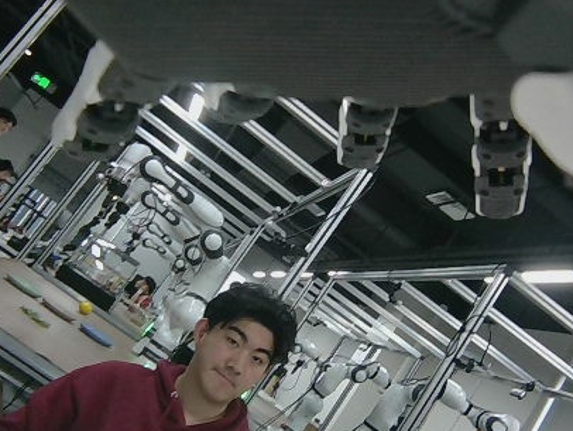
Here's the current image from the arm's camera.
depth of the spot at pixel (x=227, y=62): 4.2 inches
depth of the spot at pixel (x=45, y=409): 45.8 inches
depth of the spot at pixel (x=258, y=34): 3.9 inches
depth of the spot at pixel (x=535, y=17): 3.3 inches
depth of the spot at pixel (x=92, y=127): 7.5 inches
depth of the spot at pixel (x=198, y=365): 47.9 inches
